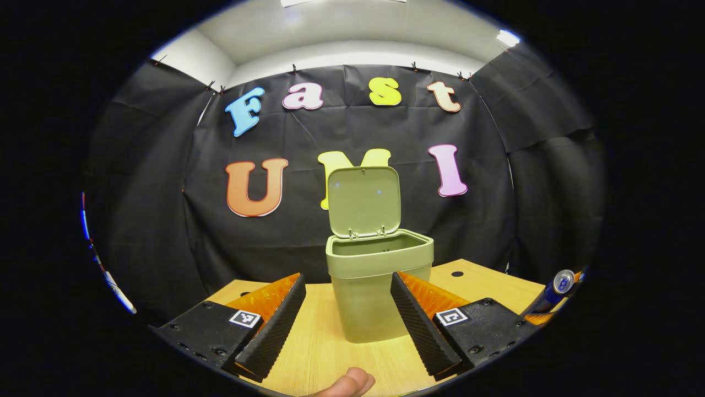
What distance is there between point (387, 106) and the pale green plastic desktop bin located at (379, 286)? About 91.2 centimeters.
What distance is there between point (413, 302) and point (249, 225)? About 70.9 centimeters.
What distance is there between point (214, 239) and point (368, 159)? About 79.8 centimeters.
